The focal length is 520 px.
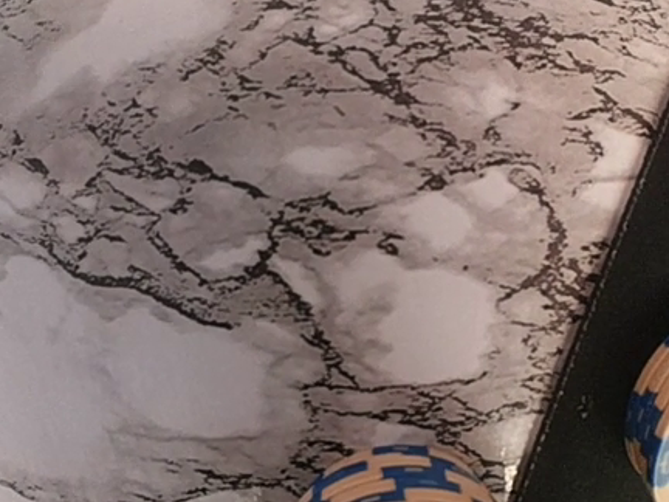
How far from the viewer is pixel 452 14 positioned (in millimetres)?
79

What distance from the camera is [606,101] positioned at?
80 mm

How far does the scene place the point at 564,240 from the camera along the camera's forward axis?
84mm

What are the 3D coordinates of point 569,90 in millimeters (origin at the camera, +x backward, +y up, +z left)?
(-80, 28, -40)

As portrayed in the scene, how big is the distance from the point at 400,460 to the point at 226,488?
0.122 ft

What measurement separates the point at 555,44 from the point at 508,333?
0.05m

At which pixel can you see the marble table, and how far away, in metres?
(149, 211), 0.085 metres

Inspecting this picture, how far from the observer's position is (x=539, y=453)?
8.8 cm

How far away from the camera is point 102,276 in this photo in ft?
0.28

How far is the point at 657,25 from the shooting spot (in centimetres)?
7.7

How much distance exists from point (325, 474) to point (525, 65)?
3.01 inches

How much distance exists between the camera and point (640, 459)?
0.264 ft

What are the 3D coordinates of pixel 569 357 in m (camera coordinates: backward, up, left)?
(-0.087, -0.019, -0.042)

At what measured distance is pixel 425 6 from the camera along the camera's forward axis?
0.08m
